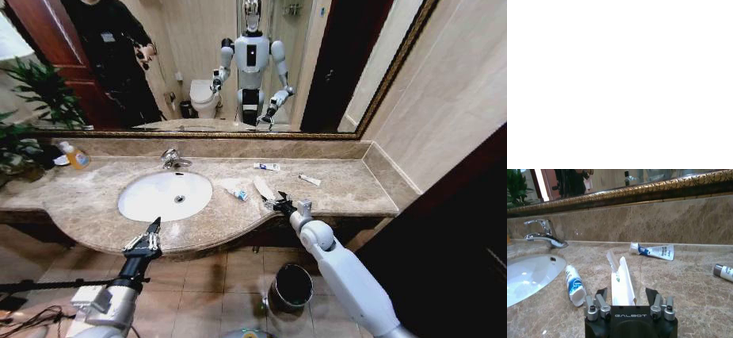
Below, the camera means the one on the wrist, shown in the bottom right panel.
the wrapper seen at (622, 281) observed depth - 27.3 cm
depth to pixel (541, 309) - 27.6 cm
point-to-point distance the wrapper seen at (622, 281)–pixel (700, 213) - 31.8 cm
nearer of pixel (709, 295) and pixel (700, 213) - Pixel (709, 295)
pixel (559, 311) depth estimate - 26.4 cm
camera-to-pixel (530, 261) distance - 59.0 cm
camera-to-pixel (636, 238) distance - 50.3 cm
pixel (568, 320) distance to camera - 23.9 cm
